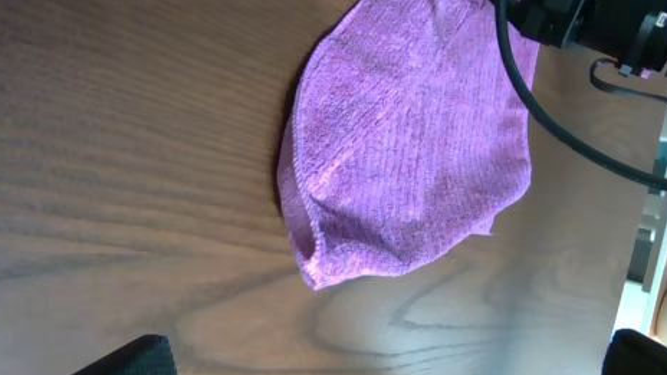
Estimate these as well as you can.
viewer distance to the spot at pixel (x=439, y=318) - 0.415 m
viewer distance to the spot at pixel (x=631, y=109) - 0.688 m
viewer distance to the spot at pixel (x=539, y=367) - 0.629 m
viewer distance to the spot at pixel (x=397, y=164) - 0.328 m
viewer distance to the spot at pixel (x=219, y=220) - 0.248 m
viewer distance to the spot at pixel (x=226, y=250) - 0.254 m
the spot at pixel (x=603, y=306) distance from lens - 0.797 m
